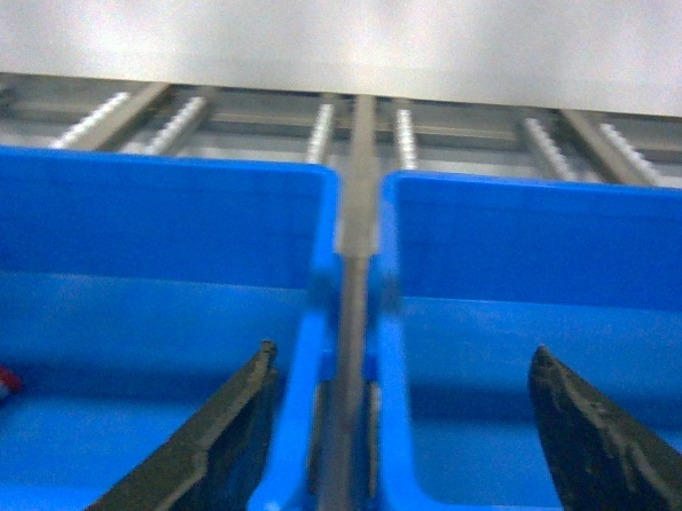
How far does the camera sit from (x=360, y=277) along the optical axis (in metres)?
0.526

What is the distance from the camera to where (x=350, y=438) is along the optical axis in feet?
1.286

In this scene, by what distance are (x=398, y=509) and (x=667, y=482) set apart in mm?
161

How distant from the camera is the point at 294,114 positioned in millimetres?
1023

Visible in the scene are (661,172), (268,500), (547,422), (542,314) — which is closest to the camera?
(547,422)

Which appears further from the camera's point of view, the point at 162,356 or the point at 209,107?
the point at 209,107

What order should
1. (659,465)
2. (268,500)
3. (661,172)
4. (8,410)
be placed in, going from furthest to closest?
(661,172) > (8,410) > (268,500) > (659,465)

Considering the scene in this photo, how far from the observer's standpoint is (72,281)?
0.535 metres

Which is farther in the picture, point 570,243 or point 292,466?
point 570,243

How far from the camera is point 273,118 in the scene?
101.9 centimetres

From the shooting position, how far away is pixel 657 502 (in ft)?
0.202

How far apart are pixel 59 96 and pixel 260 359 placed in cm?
119.5

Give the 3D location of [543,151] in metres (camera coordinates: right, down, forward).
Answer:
(0.389, -0.198, 0.873)

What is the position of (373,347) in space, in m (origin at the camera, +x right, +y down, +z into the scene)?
(0.021, 0.060, 0.297)

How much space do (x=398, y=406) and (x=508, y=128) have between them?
898 millimetres

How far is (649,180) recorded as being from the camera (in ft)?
2.576

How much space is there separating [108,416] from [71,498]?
234 mm

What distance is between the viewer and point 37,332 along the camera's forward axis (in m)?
0.484

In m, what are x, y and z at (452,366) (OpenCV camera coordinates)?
(0.112, 0.112, 0.460)

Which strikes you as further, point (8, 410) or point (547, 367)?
point (8, 410)

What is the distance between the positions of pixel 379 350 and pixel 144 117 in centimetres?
83.2

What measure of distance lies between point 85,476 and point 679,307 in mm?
622

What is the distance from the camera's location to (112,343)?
18.69 inches
